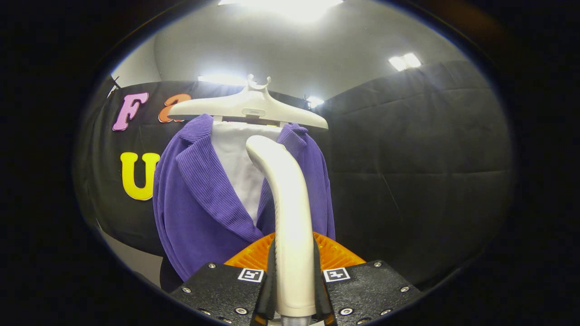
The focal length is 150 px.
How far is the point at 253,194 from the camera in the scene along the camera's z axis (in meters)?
0.24

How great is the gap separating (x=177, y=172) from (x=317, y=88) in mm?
2913

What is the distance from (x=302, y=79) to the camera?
2.14 m

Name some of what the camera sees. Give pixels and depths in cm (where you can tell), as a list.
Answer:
- purple ribbed jacket (199,199): 17.8 cm
- white hanger (247,106)

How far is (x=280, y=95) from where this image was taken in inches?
40.73

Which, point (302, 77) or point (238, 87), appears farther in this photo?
point (302, 77)

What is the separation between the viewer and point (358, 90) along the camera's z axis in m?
0.71

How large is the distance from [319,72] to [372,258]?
8.797 ft

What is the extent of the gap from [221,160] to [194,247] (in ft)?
0.61

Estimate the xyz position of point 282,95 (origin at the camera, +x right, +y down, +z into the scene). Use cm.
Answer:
(-8.5, -67.0, 104.6)

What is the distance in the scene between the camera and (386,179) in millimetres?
549

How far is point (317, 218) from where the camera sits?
283 millimetres

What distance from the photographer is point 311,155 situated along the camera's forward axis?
0.986ft

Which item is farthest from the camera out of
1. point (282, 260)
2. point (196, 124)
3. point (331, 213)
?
point (331, 213)

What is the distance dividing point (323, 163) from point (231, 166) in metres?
0.19

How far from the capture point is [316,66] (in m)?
1.74

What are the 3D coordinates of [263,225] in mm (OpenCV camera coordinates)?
(-50, 110, 229)

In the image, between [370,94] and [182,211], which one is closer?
[182,211]
